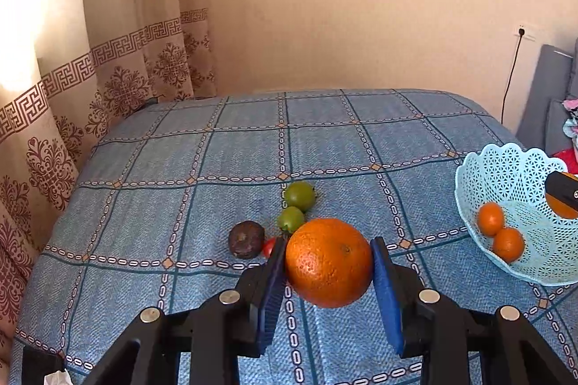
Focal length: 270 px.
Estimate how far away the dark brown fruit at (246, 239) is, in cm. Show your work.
Physical size ≈ 3.9 cm
Opposite edges: (246, 220), (246, 260)
Apparent size = 260 - 220 = 40 px
Distance = focal length × physical size / apparent size = 270 × 3.9 / 40 = 26.3 cm
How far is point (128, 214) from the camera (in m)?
0.281
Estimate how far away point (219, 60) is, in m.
1.062
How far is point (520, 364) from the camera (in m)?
0.042
